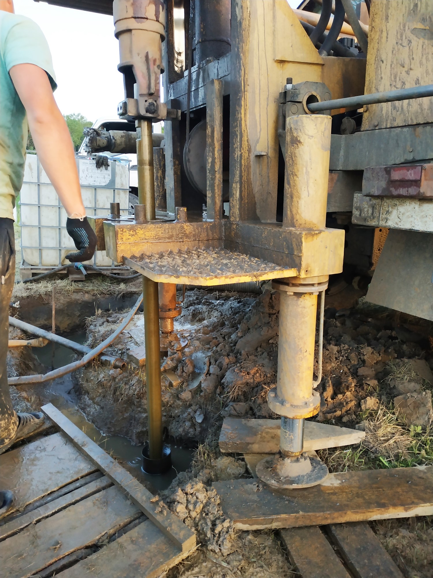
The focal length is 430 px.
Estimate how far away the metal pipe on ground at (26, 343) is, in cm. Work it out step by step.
Edges: (8, 342), (49, 342)
Actual size ≈ 36.9 cm
Size in pixels = 49 − 8 = 41 px
Distance from the camera = focal length × actual size ÷ size in pixels = 430 × 36.9 ÷ 41 = 387.0 cm
